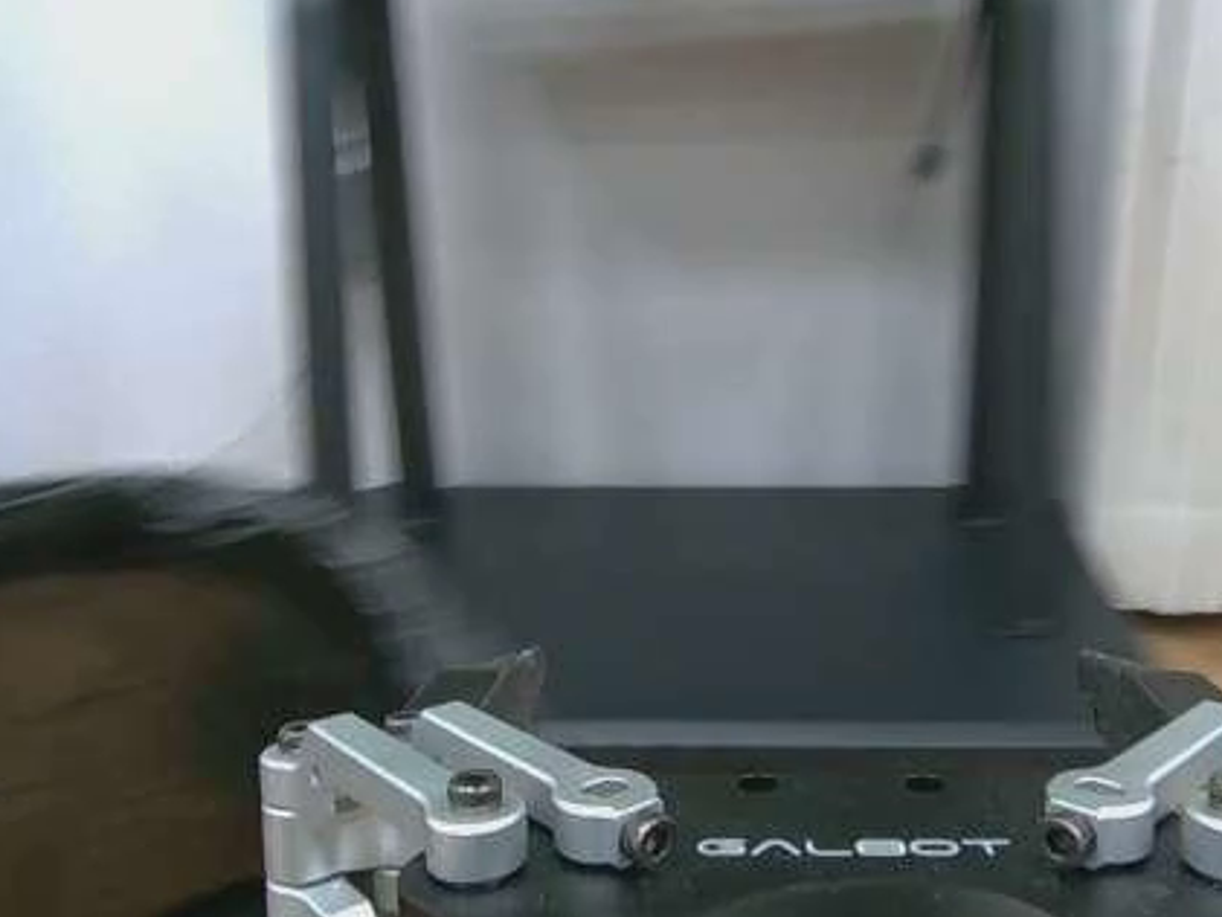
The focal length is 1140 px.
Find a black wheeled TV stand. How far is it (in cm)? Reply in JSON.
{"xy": [898, 610], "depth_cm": 89.8}
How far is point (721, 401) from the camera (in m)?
1.16
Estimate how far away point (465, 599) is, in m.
0.91
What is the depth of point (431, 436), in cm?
105.0
